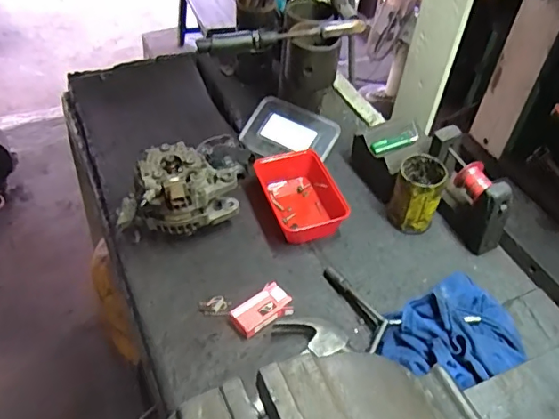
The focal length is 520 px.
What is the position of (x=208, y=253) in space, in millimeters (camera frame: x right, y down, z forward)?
(-113, 71, 842)

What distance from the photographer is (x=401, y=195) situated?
835 mm

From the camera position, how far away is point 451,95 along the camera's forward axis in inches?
98.31

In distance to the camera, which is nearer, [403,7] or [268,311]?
[268,311]

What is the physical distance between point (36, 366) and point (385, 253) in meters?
1.184

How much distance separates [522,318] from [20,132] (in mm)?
2426

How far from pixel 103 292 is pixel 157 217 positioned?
534 millimetres

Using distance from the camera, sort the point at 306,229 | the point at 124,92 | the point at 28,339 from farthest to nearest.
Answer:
the point at 28,339 → the point at 124,92 → the point at 306,229

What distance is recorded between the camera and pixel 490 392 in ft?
1.709

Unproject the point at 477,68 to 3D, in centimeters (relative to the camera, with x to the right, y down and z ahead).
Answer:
(90.5, -64.7, 233.4)

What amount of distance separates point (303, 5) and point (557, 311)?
0.669 meters

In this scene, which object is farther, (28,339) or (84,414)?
(28,339)

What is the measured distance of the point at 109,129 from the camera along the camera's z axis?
3.442 feet

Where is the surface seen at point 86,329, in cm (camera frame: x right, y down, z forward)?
(-59.5, 37.2, 164.6)

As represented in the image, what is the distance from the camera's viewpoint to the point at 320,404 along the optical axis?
0.387 meters

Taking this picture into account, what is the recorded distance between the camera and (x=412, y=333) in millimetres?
650

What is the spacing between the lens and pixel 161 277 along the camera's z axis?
0.807 metres

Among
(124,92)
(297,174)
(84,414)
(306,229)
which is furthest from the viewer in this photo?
(84,414)

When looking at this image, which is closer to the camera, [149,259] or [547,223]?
[149,259]

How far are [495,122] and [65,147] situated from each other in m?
1.669

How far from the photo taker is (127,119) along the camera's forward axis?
1061 millimetres

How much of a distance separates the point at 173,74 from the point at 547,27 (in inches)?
32.42

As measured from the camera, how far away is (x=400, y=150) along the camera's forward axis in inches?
34.89
